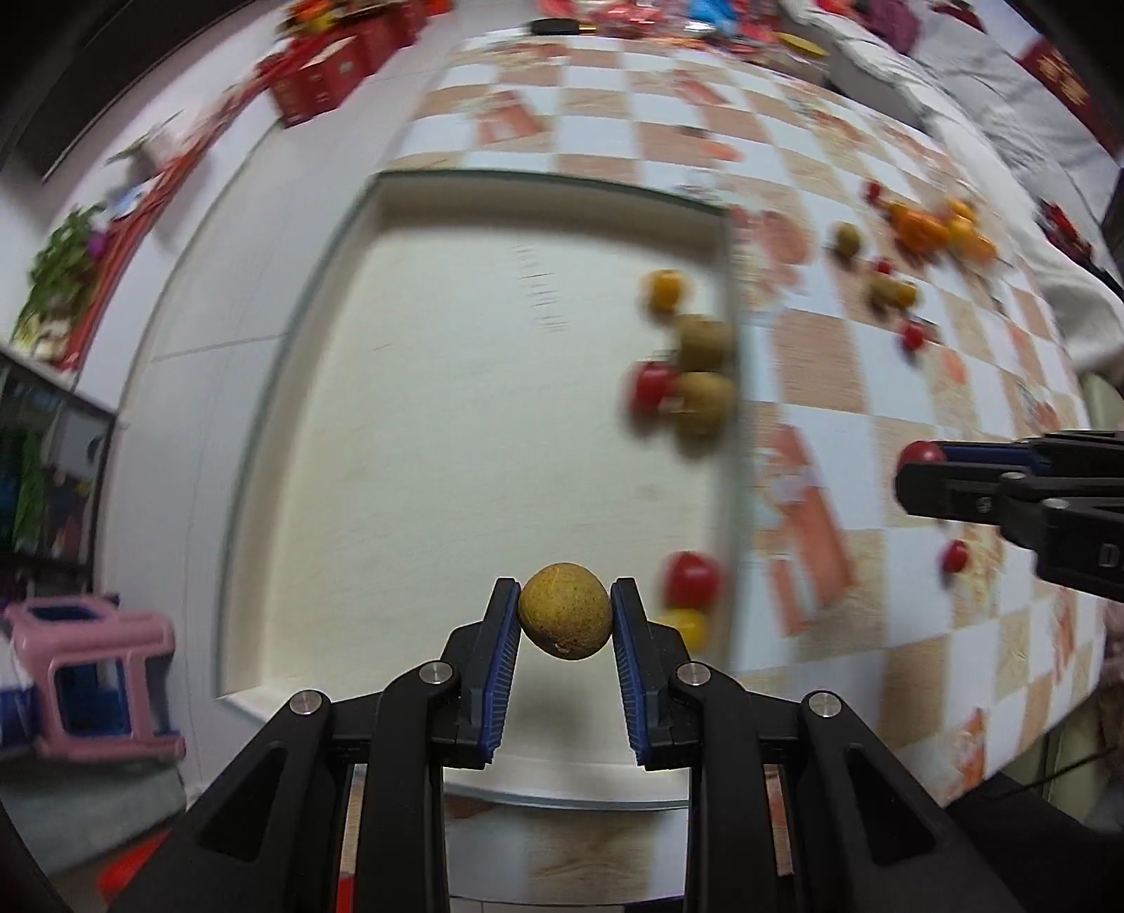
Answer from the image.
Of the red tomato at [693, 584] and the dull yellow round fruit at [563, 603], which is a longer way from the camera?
the red tomato
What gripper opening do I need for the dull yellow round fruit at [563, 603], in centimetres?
2.6 cm
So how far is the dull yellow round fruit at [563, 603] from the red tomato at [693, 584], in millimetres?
78 mm
